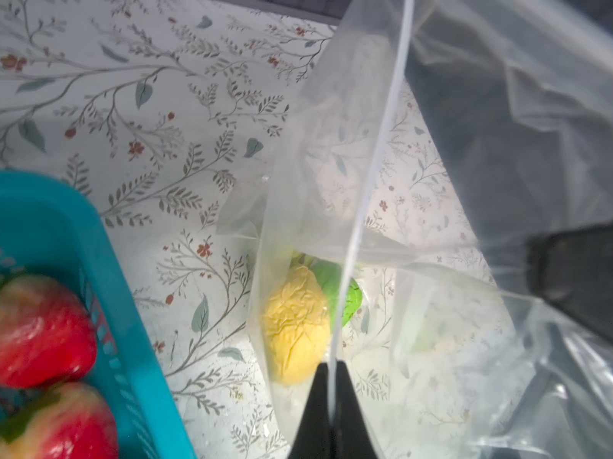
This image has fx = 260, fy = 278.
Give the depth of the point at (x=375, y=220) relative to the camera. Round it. 39 cm.
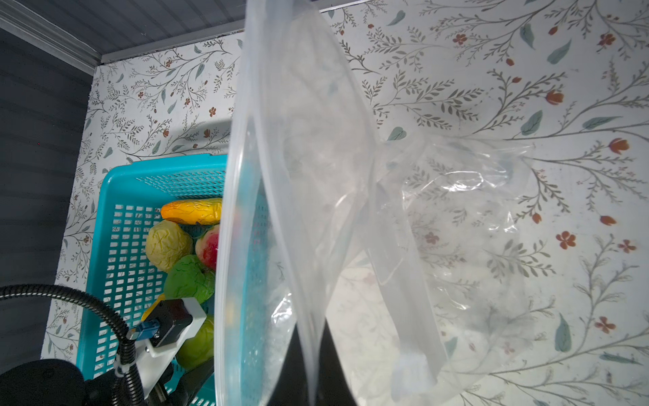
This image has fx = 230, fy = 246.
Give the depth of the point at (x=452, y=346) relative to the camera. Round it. 26 cm.
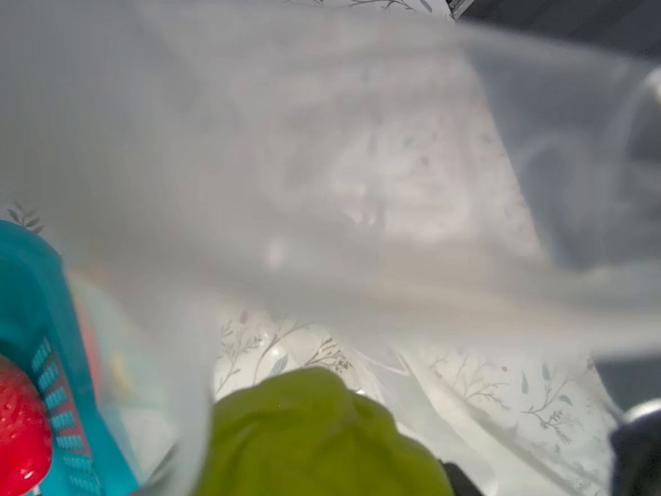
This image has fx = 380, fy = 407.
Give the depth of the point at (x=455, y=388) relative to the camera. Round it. 38 cm.
